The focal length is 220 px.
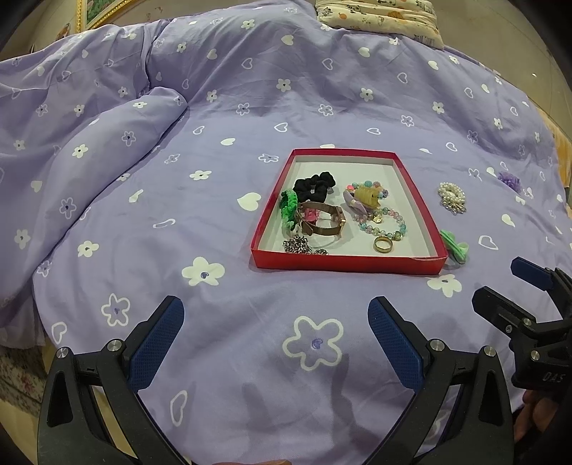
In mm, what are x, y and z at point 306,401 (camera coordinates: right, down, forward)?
(21, 112, 118)

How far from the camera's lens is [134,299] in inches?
8.50

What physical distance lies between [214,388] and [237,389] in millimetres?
20

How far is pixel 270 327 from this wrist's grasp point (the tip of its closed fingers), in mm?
43

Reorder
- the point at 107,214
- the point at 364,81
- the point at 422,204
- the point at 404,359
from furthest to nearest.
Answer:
1. the point at 364,81
2. the point at 107,214
3. the point at 422,204
4. the point at 404,359

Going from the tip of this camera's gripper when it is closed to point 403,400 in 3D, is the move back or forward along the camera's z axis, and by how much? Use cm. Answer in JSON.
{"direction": "back", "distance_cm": 2.7}

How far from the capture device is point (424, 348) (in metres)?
0.061

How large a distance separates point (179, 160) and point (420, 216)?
0.503m

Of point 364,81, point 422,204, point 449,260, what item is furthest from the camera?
point 364,81

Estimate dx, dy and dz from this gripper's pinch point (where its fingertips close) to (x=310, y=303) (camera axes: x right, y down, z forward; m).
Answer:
(0.026, 0.017, 0.032)

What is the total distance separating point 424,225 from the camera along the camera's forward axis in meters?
0.241

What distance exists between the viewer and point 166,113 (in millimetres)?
550

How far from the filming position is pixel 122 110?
1.442 feet

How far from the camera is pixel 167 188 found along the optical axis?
0.384 meters

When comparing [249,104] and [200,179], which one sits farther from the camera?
[249,104]

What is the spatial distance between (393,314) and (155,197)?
1.332 ft

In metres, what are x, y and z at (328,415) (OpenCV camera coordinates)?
(0.035, 0.122, 0.109)

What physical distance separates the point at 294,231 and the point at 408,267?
13.9 centimetres

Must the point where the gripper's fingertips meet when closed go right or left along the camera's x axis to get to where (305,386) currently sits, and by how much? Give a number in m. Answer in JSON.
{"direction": "right", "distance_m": 0.020}

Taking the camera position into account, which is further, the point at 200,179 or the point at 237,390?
the point at 200,179

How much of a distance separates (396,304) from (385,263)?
49 millimetres

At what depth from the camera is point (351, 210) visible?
298 millimetres

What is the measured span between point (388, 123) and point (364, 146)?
15.4cm

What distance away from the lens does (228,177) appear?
15.39 inches

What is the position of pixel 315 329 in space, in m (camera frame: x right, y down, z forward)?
(0.028, 0.067, 0.145)

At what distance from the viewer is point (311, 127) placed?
50.9 cm

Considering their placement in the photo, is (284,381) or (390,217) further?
(390,217)
